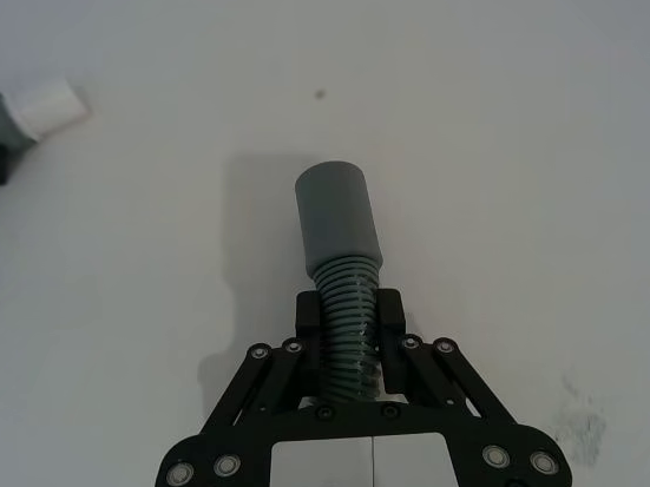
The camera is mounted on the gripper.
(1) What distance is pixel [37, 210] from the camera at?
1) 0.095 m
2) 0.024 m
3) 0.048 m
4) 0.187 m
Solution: 4) 0.187 m
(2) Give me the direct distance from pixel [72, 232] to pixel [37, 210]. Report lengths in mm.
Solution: 19 mm
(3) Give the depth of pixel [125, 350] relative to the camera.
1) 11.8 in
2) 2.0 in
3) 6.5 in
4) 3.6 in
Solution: 3) 6.5 in
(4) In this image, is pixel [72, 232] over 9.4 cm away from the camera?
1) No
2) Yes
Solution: 2) Yes
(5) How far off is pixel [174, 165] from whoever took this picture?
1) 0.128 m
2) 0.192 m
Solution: 2) 0.192 m
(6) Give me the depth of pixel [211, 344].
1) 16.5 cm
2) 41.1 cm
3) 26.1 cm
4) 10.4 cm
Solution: 1) 16.5 cm
